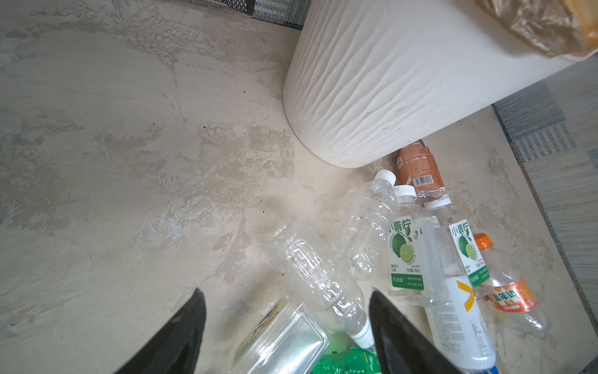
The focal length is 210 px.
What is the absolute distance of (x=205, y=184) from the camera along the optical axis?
27.5cm

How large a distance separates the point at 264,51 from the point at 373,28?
0.26 metres

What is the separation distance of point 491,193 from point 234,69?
0.62 m

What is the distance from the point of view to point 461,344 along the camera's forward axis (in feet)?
0.89

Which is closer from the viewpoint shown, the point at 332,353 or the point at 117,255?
the point at 117,255

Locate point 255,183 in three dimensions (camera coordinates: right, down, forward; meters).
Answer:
(-0.045, 0.003, 0.299)

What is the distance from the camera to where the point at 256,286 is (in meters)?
0.26

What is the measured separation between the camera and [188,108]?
0.30 m

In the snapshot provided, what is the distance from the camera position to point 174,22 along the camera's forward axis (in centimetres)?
33.4

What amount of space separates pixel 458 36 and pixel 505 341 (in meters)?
0.51

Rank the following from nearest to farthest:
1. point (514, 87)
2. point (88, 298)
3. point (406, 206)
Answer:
point (514, 87) → point (88, 298) → point (406, 206)

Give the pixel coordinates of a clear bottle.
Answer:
(320, 284)

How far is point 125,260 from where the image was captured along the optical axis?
22.4 centimetres

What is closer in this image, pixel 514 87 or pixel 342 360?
pixel 514 87

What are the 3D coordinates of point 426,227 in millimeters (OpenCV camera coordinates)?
(198, 62, 297)

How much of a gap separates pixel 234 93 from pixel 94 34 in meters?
0.20

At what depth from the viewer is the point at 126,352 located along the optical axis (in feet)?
0.67

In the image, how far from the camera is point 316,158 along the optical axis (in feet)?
1.14
